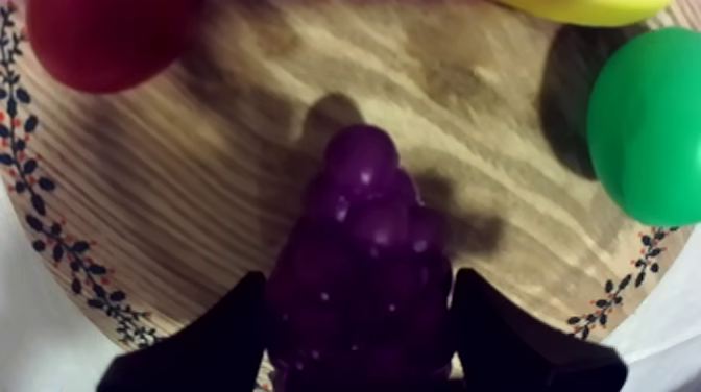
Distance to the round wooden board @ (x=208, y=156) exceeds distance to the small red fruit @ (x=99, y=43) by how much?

Estimated 5.4 centimetres.

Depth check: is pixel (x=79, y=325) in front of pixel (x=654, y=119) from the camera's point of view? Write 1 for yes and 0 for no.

0

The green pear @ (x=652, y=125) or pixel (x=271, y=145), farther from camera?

Pixel (x=271, y=145) is the farther one.

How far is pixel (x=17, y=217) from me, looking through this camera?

That's 13.5 centimetres.

